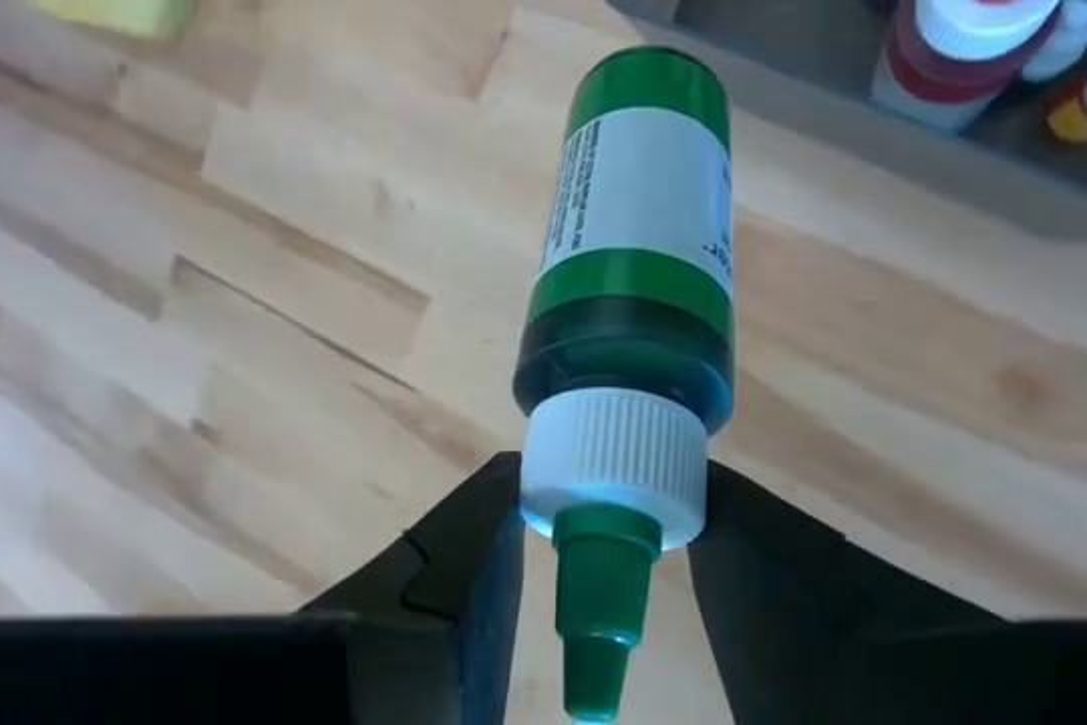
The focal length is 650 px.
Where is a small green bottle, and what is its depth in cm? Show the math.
Position in the image: (623, 381)
Endpoints: (514, 384), (731, 384)
Apparent size = 731 − 514 = 217 px
Physical size ≈ 3.2 cm
Depth = focal length × physical size ÷ apparent size = 650 × 3.2 ÷ 217 = 9.6 cm
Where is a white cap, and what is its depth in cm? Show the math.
Position in the image: (612, 452)
Endpoints: (524, 454), (704, 476)
Apparent size = √((704 − 524)² + (476 − 454)²) = 181 px
Physical size ≈ 2.4 cm
Depth = focal length × physical size ÷ apparent size = 650 × 2.4 ÷ 181 = 8.6 cm
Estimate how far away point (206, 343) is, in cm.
35.4
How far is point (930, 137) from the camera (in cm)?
23.0
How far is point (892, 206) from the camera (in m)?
0.24
